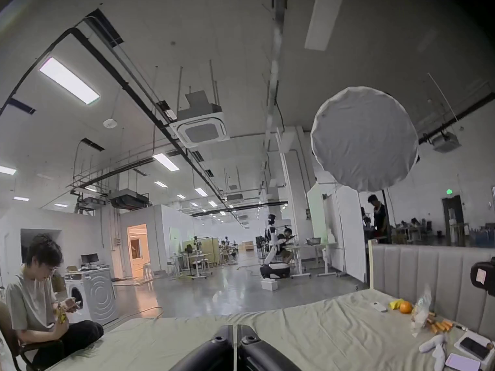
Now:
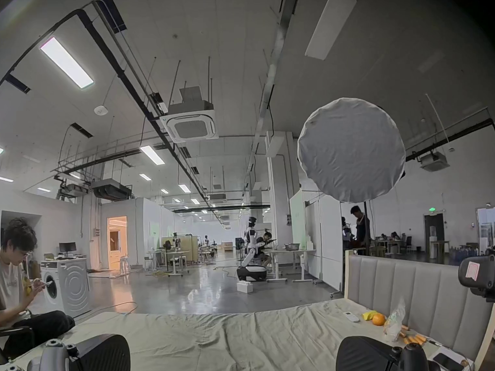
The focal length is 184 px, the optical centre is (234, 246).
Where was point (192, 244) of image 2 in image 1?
[213, 246]
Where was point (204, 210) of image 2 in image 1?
[222, 211]
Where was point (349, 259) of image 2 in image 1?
[372, 249]
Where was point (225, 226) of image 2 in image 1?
[244, 225]
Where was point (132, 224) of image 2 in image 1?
[152, 231]
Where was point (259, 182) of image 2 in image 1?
[275, 179]
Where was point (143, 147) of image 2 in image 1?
[155, 155]
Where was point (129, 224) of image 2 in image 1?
[149, 231]
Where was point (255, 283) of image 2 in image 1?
[279, 280]
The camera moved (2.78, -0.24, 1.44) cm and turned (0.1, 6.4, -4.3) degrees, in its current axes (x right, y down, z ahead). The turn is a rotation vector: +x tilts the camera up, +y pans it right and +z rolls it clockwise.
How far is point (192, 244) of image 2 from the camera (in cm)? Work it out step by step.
Same point in image 1: (213, 246)
Lens distortion: small
Corrected for the turn = (213, 246) rotated by (-0.1, -6.4, 4.3) degrees = (192, 244)
Parallax in x = 192 - 192 = 0 px, too small to triangulate
Depth by eye ≈ 717.2 cm
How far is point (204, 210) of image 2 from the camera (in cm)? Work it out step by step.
Same point in image 1: (222, 211)
Lens distortion: small
Corrected for the turn = (222, 211) rotated by (-0.1, -6.4, 4.3) degrees = (204, 209)
Parallax in y = 209 - 210 = -1 px, too small to triangulate
Depth by eye ≈ 758.7 cm
